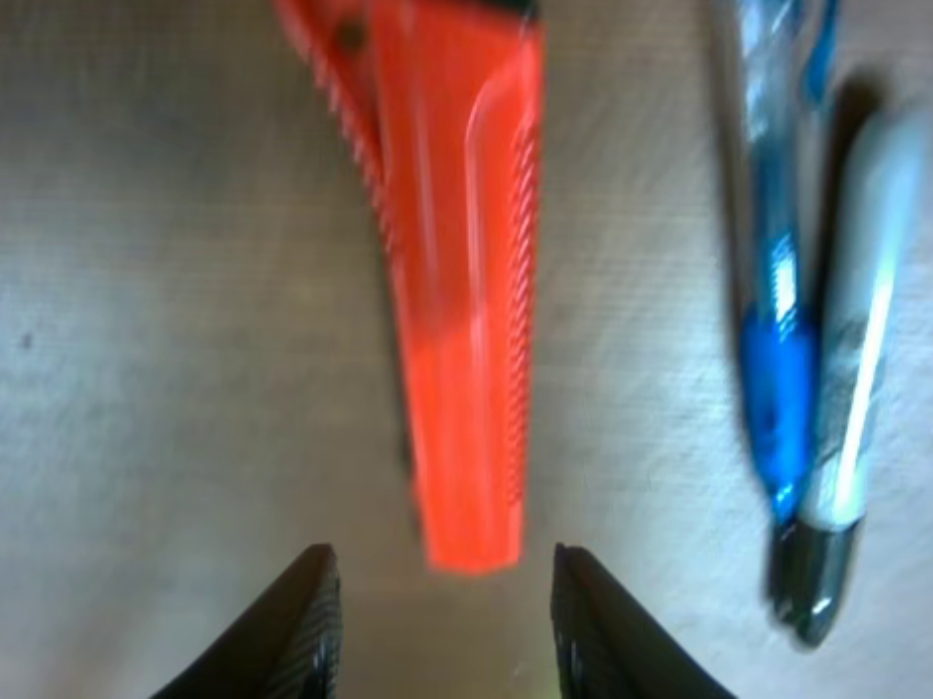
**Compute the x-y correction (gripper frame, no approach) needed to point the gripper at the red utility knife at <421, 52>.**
left by 0.4 centimeters / up by 7.0 centimeters

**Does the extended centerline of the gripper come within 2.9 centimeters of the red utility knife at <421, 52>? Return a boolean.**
false

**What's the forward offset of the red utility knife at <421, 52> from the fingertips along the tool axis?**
2.8 centimeters

